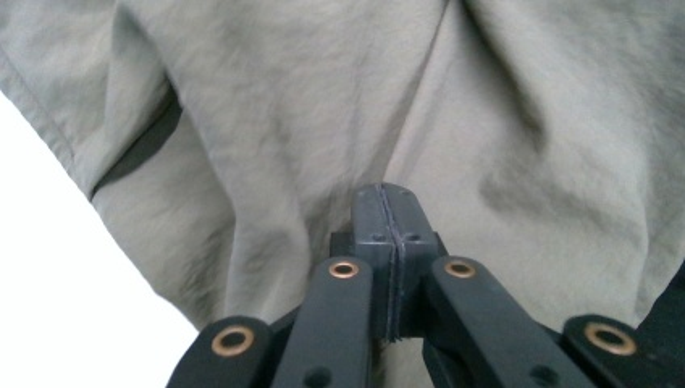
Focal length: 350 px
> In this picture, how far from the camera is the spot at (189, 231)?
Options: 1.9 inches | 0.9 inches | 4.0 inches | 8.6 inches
4.0 inches
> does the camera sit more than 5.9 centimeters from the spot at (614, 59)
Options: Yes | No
Yes
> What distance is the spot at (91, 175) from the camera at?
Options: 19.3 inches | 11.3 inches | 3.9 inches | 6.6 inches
3.9 inches
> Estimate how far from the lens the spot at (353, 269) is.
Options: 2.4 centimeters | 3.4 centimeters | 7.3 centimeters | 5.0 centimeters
7.3 centimeters
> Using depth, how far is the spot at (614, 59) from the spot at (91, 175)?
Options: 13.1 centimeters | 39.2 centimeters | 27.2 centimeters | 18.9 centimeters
18.9 centimeters
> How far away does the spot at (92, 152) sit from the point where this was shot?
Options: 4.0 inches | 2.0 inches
4.0 inches
